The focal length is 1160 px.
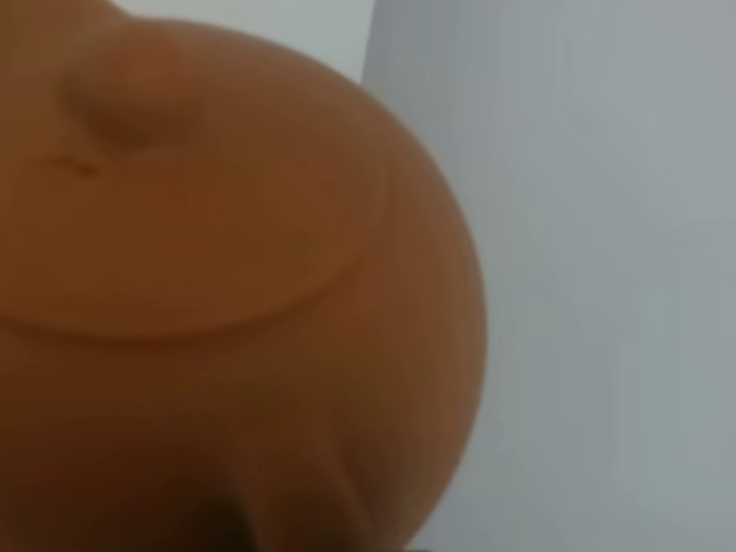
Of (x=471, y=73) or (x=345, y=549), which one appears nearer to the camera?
(x=345, y=549)

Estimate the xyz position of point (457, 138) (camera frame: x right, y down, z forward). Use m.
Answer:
(0.030, -0.046, 0.398)

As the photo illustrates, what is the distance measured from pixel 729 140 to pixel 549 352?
8.4 cm

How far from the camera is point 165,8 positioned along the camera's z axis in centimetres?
30.2

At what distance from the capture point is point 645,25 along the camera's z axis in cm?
38.3

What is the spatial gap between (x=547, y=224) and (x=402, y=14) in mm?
96

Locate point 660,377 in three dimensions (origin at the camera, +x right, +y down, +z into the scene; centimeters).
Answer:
(8.8, 3.1, 36.1)

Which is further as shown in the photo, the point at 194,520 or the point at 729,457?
the point at 729,457

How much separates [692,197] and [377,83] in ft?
0.378

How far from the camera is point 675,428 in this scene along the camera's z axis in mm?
359

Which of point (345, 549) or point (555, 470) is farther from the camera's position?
point (555, 470)

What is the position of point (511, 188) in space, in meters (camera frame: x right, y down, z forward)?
(0.046, -0.029, 0.386)

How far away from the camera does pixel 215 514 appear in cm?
11.1

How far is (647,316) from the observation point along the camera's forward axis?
364 millimetres

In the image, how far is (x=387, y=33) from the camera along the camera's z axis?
415mm

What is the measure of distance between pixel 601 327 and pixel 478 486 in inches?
2.54

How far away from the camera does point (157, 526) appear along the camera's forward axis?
111 mm

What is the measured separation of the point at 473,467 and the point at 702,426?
0.234 feet

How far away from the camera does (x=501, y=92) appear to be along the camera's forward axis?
1.298ft

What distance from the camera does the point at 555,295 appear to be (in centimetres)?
37.2
